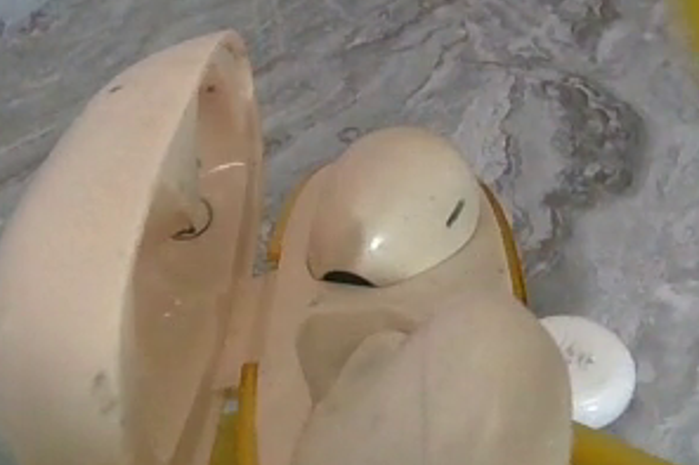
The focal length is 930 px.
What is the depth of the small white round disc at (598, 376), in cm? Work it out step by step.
Physical size ≈ 4.2 cm
Opposite edges: (578, 316), (613, 419)
Apparent size = √((613 − 578)² + (419 − 316)²) = 109 px
Distance from the camera = focal length × physical size / apparent size = 930 × 4.2 / 109 = 35.8 cm
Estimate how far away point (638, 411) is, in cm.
35.9
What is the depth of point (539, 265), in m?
0.42
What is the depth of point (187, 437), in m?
0.07
